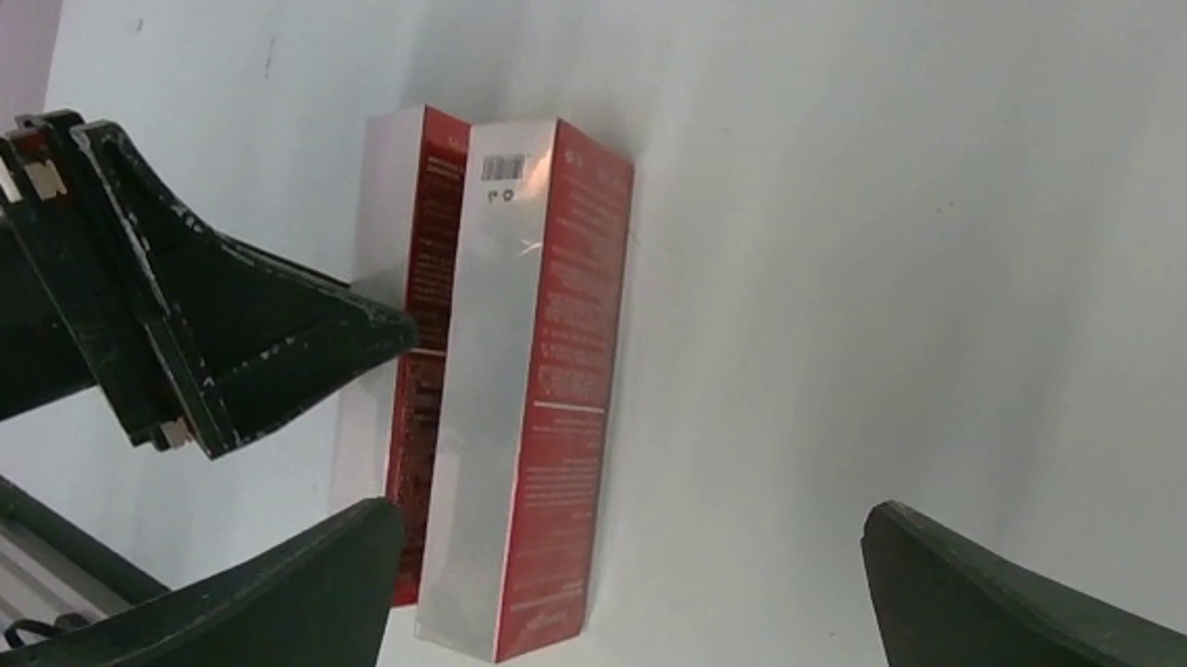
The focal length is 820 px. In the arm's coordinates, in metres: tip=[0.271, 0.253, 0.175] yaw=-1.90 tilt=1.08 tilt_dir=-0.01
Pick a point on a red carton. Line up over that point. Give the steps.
Red carton: at (536, 297)
Going straight down, the gripper lands at: (866, 513)
Offset right in the image ≈ -0.097 m
Offset up in the image ≈ 0.076 m
Image right, in the arm's axes = (cos(yaw), sin(yaw)) = (cos(-1.90), sin(-1.90)) = (-0.323, -0.946)
Image up, in the arm's axes = (-sin(yaw), cos(yaw)) = (0.946, -0.323)
Move = offset right × image right + offset up × image up = -0.097 × (-0.323, -0.946) + 0.076 × (0.946, -0.323) = (0.103, 0.067) m
Goal = tip + move = (0.271, 0.253) + (0.103, 0.067) = (0.374, 0.320) m
Distance to move = √(0.103² + 0.067²) = 0.123 m
Already lined up (within 0.02 m)? 0.123 ≥ 0.02, so no
